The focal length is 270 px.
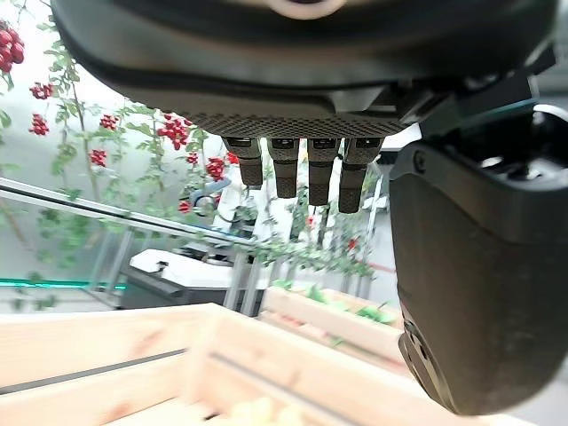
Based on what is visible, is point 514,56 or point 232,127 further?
point 232,127

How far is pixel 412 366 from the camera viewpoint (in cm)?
10.0

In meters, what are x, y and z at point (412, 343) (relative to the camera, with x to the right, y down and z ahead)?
(0.039, 0.042, 0.093)

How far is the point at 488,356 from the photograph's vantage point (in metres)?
0.061

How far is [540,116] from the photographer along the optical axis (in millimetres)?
52

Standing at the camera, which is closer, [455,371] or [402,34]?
[402,34]

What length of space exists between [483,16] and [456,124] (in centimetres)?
2.1

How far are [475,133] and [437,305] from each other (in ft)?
0.145

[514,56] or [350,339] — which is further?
[350,339]

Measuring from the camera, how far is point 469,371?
0.233ft

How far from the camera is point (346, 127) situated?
72 millimetres

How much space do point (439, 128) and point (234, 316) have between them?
0.429 meters

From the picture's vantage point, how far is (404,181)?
7.2 cm

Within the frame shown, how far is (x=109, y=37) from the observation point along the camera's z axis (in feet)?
0.147

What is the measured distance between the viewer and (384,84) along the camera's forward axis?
52 mm

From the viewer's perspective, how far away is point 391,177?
79 mm

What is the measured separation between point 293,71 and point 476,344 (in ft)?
0.234

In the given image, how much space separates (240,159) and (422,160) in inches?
3.96

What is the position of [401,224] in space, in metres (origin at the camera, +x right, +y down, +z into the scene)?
(0.031, 0.000, 0.081)

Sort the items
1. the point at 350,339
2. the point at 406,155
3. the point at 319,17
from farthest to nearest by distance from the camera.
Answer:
the point at 350,339 → the point at 406,155 → the point at 319,17

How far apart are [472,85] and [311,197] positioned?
0.135 metres

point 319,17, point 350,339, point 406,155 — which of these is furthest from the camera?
point 350,339

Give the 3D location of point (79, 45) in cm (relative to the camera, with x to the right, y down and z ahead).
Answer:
(-3.8, -3.1, 4.6)
